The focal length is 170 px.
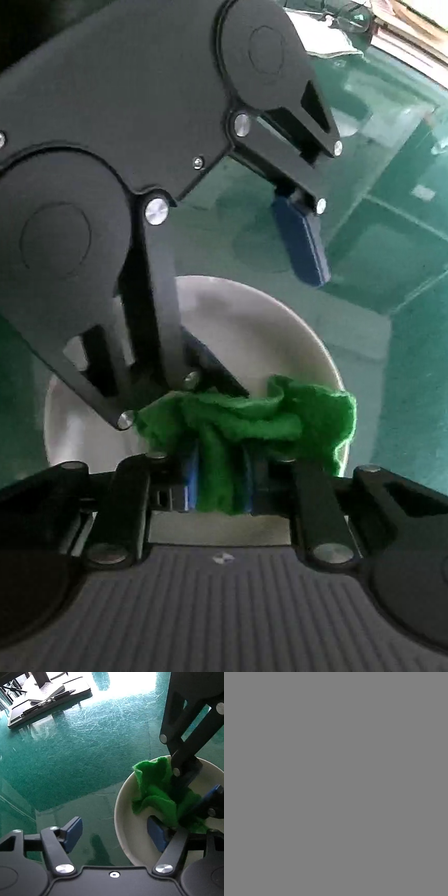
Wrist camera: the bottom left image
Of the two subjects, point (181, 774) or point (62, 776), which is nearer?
point (181, 774)

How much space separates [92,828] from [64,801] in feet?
0.183

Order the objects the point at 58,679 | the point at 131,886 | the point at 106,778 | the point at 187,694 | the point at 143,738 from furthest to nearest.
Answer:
the point at 58,679 → the point at 143,738 → the point at 106,778 → the point at 187,694 → the point at 131,886

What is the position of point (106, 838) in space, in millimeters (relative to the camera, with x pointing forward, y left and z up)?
(186, 7, -62)

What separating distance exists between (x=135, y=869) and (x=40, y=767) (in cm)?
24.8

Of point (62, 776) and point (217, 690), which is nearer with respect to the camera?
point (217, 690)

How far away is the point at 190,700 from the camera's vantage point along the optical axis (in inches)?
3.84

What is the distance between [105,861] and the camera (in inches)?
6.78

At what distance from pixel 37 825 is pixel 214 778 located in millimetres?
221

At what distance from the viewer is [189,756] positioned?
4.92 inches

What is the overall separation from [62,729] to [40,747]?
5.6cm

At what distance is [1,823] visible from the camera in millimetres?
220

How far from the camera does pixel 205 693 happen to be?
85mm

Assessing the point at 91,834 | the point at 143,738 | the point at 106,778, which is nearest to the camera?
the point at 91,834

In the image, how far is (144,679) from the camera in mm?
365

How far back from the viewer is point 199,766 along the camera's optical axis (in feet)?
0.426

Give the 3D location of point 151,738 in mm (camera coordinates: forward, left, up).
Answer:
(253, -62, 71)

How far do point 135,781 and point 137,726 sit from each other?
5.75 inches

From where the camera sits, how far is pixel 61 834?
0.109 meters

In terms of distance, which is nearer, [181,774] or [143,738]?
[181,774]

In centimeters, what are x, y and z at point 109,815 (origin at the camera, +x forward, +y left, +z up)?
(20.0, 0.4, -3.8)

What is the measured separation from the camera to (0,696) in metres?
1.678

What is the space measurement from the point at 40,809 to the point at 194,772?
198 mm
